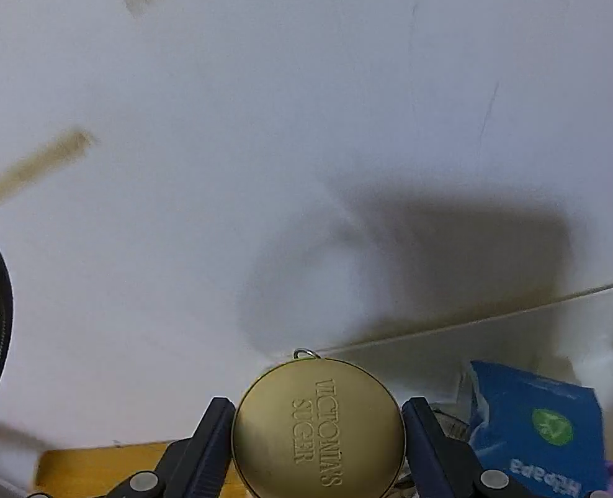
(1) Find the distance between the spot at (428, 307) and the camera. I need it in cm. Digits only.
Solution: 17.4
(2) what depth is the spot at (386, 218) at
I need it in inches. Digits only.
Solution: 5.7
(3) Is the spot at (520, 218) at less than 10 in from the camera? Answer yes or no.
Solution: yes
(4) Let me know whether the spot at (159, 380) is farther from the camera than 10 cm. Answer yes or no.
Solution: yes
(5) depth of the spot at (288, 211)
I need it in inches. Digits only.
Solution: 5.5
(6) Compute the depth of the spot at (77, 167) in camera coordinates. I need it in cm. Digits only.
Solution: 11.9
